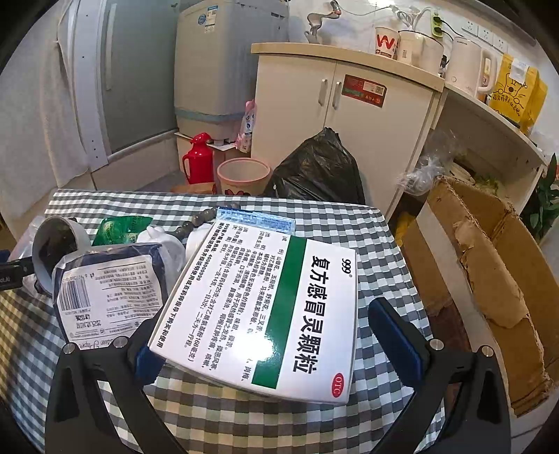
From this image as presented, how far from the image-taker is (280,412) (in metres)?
0.11

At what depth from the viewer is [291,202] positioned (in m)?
0.28

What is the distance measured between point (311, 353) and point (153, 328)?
0.209 feet

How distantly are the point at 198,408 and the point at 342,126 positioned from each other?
2.620 feet

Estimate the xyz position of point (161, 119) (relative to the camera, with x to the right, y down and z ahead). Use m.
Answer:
(-0.701, -0.683, 1.013)

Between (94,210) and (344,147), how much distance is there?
2.221 feet

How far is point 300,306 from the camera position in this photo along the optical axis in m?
0.08

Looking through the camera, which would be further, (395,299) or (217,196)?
(217,196)

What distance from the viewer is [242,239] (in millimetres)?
104

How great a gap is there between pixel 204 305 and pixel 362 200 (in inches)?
26.32

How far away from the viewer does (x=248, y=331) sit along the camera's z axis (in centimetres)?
7.3

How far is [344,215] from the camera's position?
269 millimetres

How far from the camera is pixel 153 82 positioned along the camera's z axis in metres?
0.82

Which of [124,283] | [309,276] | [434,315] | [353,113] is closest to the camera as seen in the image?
[309,276]

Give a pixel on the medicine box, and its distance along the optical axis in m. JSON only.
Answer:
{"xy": [265, 314], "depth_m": 0.079}

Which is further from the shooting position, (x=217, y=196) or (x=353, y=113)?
(x=353, y=113)

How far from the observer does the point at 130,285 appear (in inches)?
4.59

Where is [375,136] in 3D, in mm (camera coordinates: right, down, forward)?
(318, -327, 613)
